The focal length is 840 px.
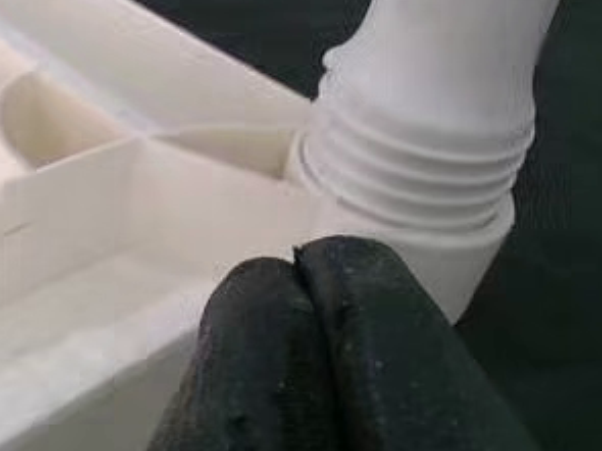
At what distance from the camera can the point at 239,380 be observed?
69mm

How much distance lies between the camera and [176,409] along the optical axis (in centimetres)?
7.4

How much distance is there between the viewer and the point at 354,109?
20.0 cm

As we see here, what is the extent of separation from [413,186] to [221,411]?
0.140 m

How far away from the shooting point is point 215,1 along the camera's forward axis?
468 millimetres

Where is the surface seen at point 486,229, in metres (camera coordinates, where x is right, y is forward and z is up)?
(0.048, 0.218, -0.001)

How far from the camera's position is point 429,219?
0.206 metres

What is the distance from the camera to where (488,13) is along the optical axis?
18.4 centimetres

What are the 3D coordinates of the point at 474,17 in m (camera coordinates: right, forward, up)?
(0.038, 0.185, 0.046)

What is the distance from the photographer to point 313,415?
0.067 m

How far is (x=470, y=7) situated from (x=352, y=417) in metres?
0.137

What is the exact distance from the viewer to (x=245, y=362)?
71mm

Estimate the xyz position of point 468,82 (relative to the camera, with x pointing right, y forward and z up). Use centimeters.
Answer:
(3.8, 19.3, 3.3)

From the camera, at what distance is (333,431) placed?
0.221 feet
